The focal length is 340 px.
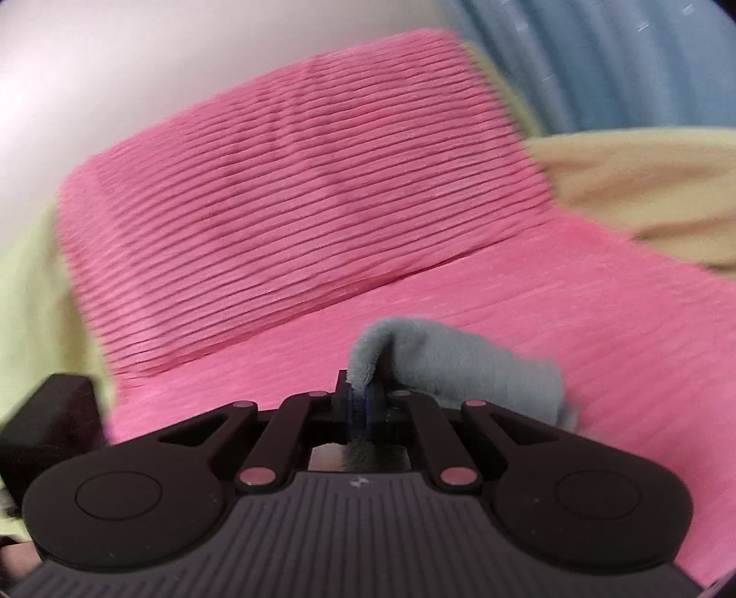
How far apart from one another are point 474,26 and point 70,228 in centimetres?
91.5

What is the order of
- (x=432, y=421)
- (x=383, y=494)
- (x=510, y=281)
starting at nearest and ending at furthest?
(x=383, y=494), (x=432, y=421), (x=510, y=281)

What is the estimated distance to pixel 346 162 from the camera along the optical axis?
0.49 m

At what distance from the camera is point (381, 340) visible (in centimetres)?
12.1

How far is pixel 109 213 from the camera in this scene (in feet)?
1.50

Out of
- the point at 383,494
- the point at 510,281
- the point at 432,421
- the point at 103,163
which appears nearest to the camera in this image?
the point at 383,494

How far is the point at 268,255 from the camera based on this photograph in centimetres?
49.0

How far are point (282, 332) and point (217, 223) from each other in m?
0.19

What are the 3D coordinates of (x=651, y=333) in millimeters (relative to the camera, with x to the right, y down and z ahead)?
(235, 27, 204)

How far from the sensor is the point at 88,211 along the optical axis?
1.500 feet

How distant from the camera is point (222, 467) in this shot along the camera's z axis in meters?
0.06

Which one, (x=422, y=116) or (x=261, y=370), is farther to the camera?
(x=422, y=116)

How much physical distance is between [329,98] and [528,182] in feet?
1.19

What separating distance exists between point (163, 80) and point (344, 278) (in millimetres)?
657

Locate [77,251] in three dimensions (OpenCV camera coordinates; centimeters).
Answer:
(-52.5, -8.8, 46.6)

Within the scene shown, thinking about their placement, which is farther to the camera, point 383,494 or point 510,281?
point 510,281

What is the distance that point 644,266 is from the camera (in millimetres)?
291

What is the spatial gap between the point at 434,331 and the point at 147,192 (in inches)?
21.07

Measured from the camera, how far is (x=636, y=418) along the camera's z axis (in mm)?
150

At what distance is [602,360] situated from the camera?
209mm

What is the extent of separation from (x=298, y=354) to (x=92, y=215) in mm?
460

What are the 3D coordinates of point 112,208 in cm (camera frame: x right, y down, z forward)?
(-42.7, -15.6, 45.7)
